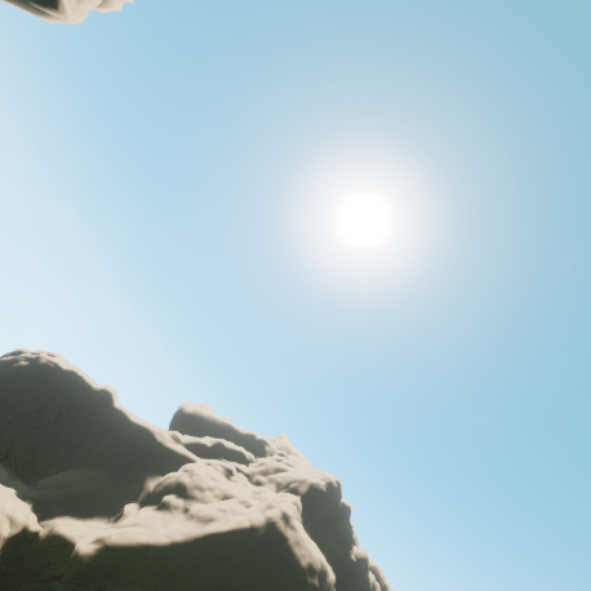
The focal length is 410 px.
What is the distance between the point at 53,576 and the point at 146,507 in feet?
29.2

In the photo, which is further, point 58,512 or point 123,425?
point 123,425

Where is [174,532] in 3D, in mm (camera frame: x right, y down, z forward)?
(-9903, 19909, 35031)

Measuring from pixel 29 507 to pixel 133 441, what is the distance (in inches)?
549

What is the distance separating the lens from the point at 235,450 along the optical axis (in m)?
57.1

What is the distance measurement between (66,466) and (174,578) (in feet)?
67.2

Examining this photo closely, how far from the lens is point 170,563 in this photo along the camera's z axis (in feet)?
110

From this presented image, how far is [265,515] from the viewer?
132ft

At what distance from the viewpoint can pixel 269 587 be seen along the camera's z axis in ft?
115

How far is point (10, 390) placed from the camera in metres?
48.5

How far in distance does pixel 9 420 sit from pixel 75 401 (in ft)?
19.8

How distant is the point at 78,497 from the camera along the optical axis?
38.3 metres

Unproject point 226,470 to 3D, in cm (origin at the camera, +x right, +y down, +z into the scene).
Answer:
(-810, 2131, 5038)

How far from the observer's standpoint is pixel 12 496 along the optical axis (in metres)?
32.6

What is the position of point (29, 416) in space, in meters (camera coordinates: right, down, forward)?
(-28.59, 13.25, 47.55)

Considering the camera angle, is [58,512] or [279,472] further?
[279,472]

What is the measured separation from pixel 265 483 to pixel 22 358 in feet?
107

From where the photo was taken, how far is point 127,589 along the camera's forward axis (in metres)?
29.9

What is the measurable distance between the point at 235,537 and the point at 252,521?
6.77 feet

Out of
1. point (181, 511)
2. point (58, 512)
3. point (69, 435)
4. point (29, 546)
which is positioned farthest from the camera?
point (69, 435)

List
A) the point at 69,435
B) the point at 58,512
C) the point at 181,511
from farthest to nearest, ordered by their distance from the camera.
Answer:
1. the point at 69,435
2. the point at 181,511
3. the point at 58,512

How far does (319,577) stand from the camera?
38.3 metres

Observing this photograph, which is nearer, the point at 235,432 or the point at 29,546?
the point at 29,546
